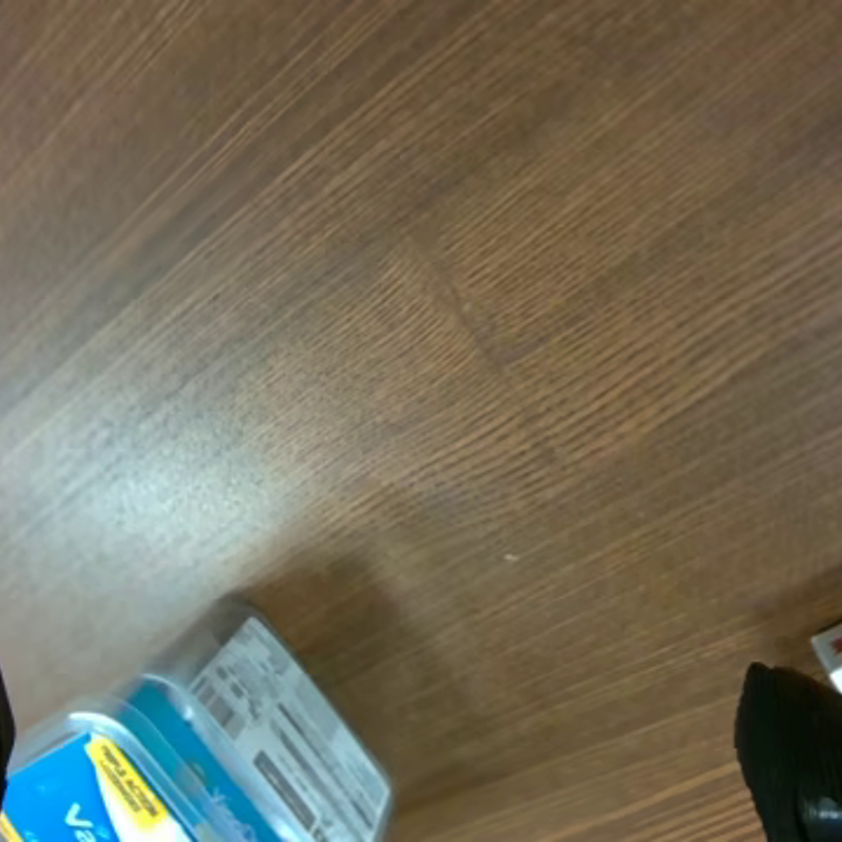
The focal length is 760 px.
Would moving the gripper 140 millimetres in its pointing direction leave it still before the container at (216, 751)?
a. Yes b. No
b
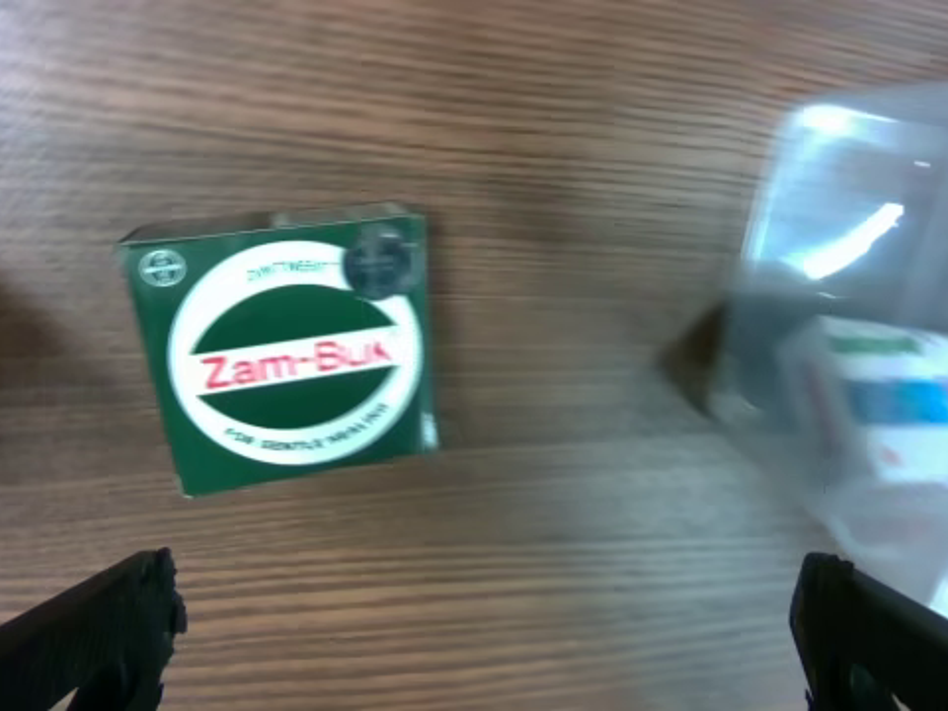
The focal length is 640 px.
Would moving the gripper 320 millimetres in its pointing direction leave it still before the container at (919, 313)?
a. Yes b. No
b
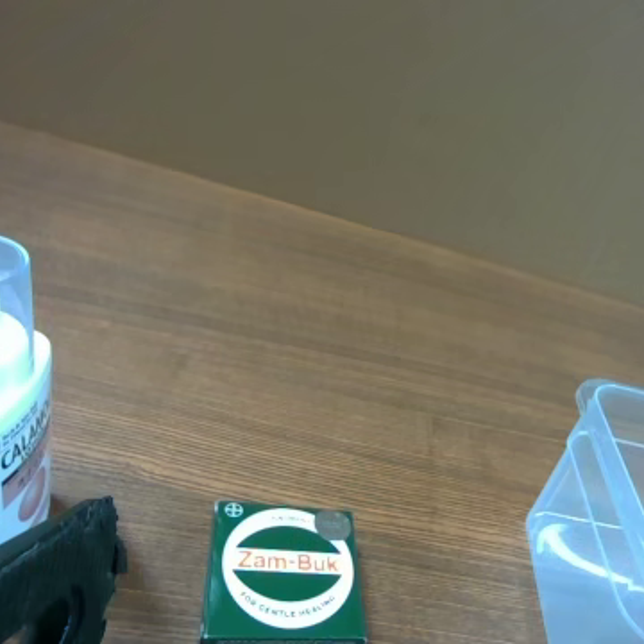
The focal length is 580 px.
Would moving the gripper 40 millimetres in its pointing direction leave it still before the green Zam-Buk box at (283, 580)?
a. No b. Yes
b
